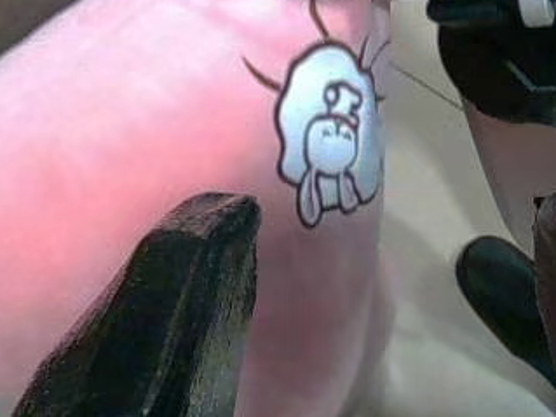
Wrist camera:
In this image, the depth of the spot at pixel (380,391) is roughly 23.9 inches.
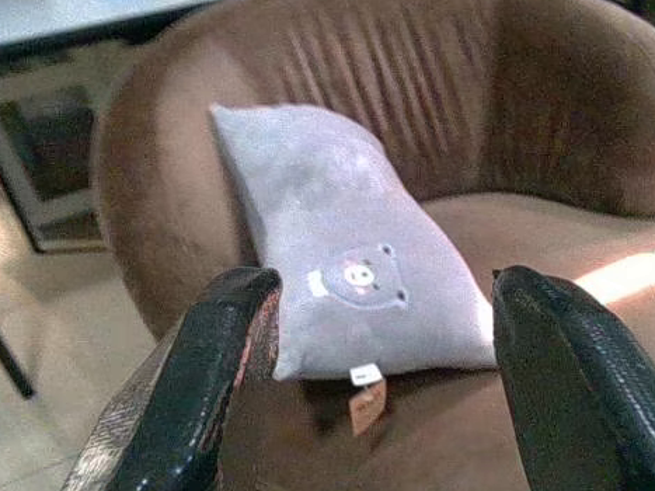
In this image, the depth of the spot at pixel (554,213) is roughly 35.7 inches.
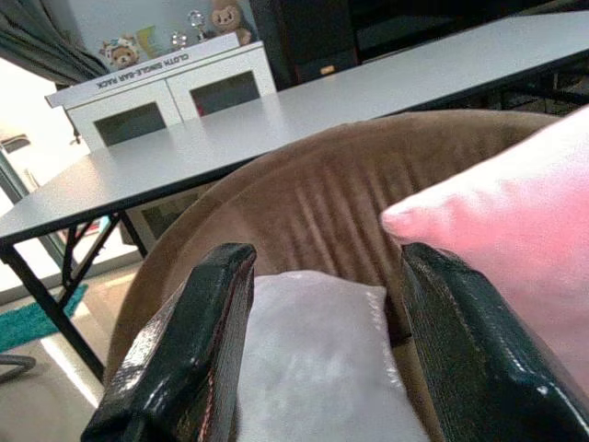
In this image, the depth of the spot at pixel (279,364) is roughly 17.3 inches.
